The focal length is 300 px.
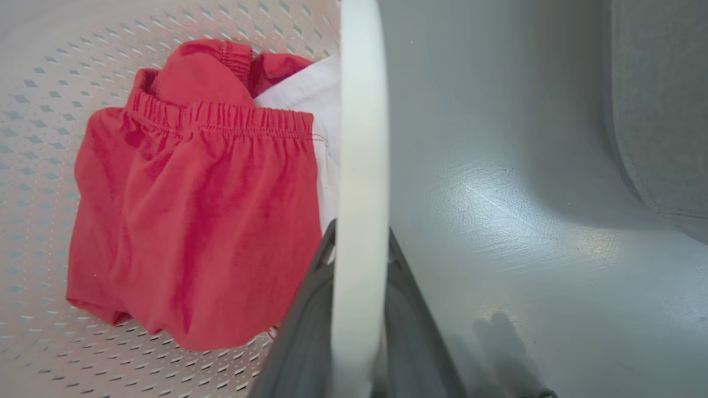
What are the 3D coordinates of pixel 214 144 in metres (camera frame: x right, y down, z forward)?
(-0.078, -0.031, 0.164)

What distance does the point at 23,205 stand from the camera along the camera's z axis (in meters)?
0.196

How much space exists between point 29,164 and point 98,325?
12.6 centimetres

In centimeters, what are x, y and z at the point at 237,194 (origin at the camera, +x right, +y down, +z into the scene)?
(-6.5, -0.3, 16.4)

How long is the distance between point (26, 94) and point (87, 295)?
0.144 meters

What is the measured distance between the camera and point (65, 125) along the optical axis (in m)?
0.205

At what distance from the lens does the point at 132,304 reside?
174mm

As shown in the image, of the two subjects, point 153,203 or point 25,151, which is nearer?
point 153,203

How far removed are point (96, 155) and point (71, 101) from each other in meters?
0.053

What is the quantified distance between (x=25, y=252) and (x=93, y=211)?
68 millimetres

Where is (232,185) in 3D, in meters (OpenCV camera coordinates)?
(-0.068, -0.008, 0.164)

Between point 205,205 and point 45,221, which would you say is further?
point 45,221

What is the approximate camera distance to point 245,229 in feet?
0.512

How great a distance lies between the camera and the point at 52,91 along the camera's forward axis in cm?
19.2

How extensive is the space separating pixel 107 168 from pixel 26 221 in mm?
78

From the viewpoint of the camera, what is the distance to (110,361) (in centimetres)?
17.4

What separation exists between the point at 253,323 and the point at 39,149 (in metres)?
0.206

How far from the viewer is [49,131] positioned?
0.201 m

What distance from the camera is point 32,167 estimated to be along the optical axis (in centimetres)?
19.8

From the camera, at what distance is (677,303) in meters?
0.228
